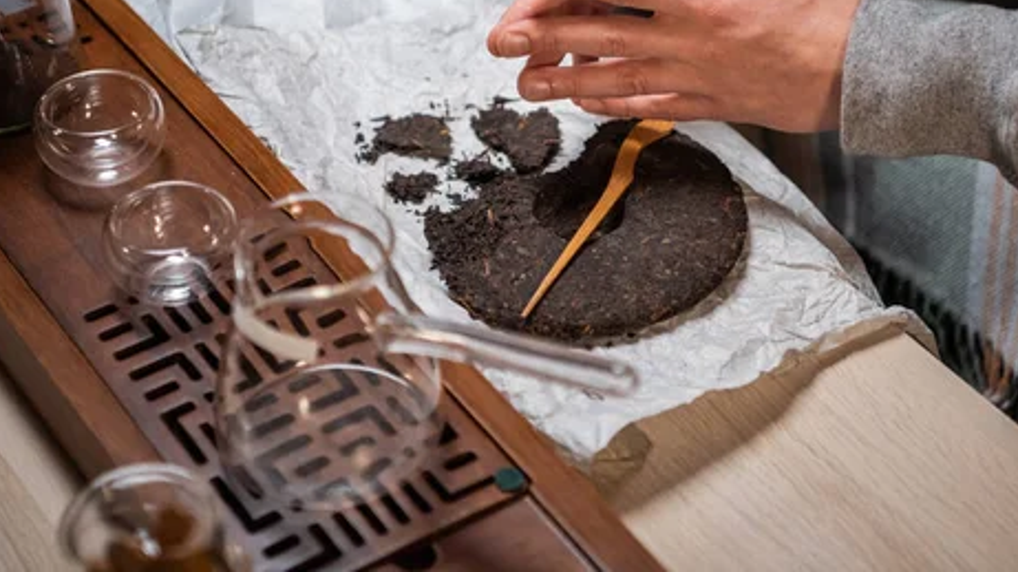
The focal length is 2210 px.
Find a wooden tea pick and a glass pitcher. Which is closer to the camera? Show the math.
Wooden tea pick: at (606, 199), depth ≈ 121.1 cm
Glass pitcher: at (347, 358), depth ≈ 104.0 cm
Depths: 104.0 < 121.1
Answer: glass pitcher
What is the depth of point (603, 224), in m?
1.211
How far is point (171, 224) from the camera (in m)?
1.139
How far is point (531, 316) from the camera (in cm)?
114.5
